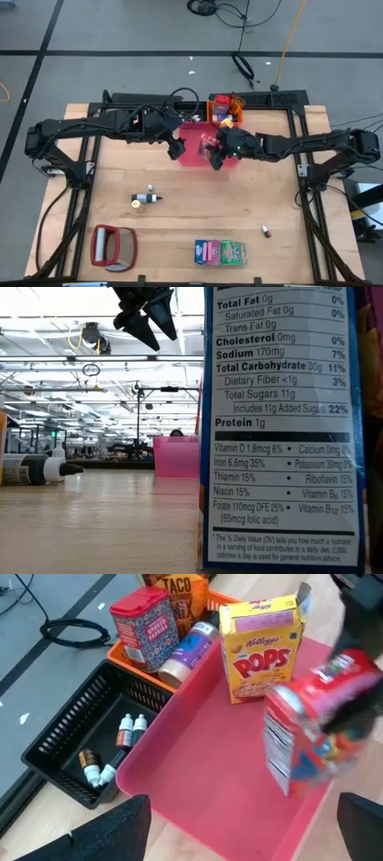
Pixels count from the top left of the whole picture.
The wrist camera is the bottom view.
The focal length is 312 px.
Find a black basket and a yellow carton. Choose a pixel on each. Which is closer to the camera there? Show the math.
Black basket: pixel (81, 747), depth ≈ 39.5 cm
Yellow carton: pixel (260, 648), depth ≈ 30.9 cm
Compare the depths: 30.9 < 39.5
Closer: yellow carton
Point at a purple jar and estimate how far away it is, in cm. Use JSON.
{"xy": [189, 653], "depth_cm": 37.8}
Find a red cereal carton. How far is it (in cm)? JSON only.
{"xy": [317, 719], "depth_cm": 18.5}
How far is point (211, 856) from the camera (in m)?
0.336
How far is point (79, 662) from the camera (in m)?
1.505
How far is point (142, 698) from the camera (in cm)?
39.8
